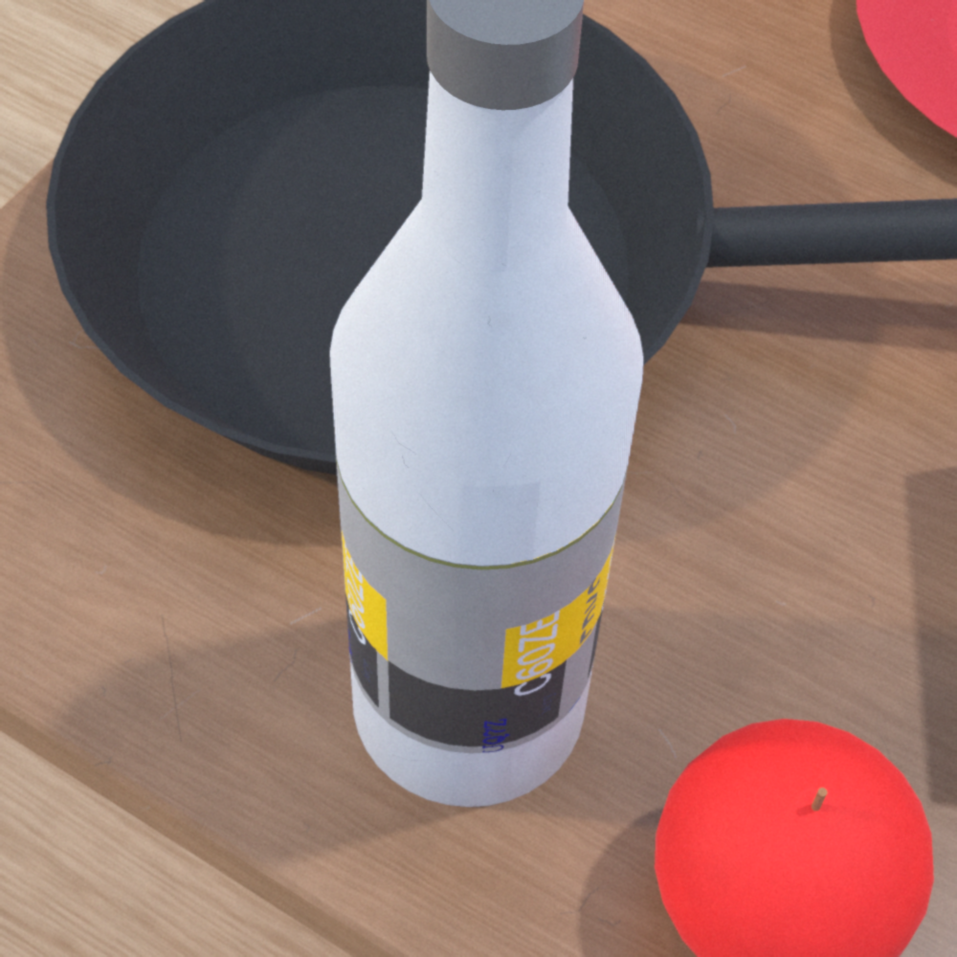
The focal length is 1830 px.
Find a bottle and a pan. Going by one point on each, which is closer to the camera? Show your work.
Bottle: pixel (483, 427), depth ≈ 41.5 cm
Pan: pixel (319, 168), depth ≈ 72.0 cm
Compare the depths: 41.5 < 72.0
Answer: bottle
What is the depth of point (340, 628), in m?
0.613
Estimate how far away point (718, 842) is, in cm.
50.5
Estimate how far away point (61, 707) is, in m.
0.594
